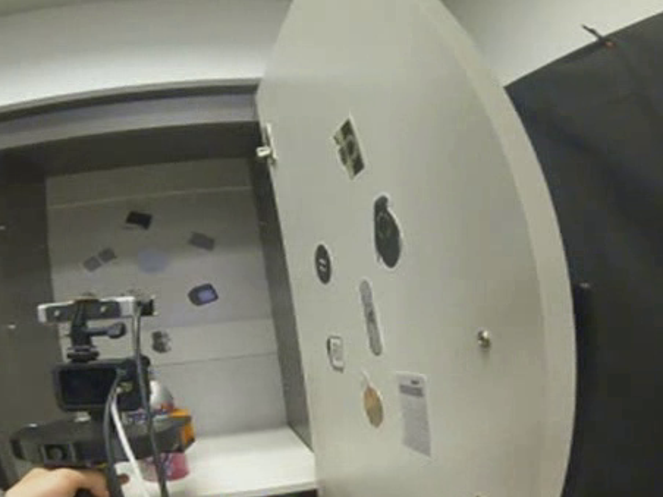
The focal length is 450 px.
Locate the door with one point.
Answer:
[424, 273]

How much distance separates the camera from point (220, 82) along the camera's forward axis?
47.4 centimetres

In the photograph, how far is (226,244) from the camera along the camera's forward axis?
81.5 centimetres

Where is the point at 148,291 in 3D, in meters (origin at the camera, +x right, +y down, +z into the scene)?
(-0.322, 0.079, 0.742)

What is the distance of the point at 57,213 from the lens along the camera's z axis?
26.71 inches

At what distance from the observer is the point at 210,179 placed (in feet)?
2.675

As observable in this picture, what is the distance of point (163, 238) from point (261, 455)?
0.463 metres

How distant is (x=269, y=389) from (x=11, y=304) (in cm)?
52.1

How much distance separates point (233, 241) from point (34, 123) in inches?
18.30

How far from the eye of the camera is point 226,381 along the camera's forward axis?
2.558ft

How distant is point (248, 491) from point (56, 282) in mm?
517

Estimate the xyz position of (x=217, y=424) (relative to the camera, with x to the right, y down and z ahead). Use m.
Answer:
(-0.210, 0.375, 0.761)

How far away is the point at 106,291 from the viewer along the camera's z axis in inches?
27.88

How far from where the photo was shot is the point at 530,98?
41.63 inches

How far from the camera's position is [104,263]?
2.337 feet
